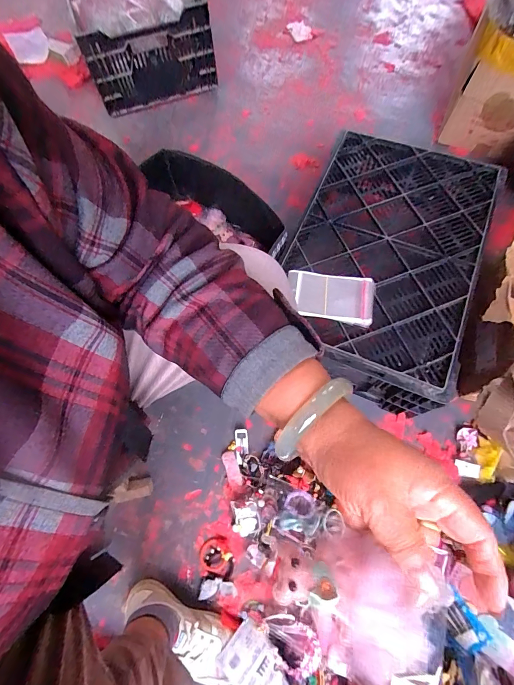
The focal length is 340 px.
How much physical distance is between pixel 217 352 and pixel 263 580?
1.946 ft

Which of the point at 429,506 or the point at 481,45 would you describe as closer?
the point at 429,506

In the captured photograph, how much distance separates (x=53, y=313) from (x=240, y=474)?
59.6cm

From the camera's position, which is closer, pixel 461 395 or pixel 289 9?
pixel 461 395

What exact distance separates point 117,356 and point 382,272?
0.58 metres

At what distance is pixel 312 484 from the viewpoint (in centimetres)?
66.3

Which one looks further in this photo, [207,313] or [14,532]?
[207,313]

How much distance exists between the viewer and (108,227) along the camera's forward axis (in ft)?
0.76

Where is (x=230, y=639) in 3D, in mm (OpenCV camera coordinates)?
(-47, 532, 592)

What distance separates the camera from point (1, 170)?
157 millimetres

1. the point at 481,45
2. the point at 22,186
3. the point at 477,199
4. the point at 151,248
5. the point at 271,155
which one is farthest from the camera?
the point at 271,155

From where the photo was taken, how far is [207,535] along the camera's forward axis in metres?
0.68

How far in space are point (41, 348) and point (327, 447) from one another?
191mm

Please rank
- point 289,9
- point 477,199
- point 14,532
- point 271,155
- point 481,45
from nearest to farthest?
point 14,532, point 477,199, point 481,45, point 271,155, point 289,9

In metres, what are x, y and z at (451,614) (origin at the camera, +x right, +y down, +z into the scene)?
(0.330, 0.461, 0.568)

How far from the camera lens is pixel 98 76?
112.9 cm

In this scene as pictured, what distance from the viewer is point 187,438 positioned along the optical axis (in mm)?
758

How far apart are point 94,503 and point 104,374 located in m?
0.09

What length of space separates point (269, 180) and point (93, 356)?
1001 millimetres

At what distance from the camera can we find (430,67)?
3.707 ft

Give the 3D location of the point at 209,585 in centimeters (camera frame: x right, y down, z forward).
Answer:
(-9.1, 46.9, 63.8)

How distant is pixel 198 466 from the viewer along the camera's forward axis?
73.7 cm

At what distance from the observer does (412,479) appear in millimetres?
193
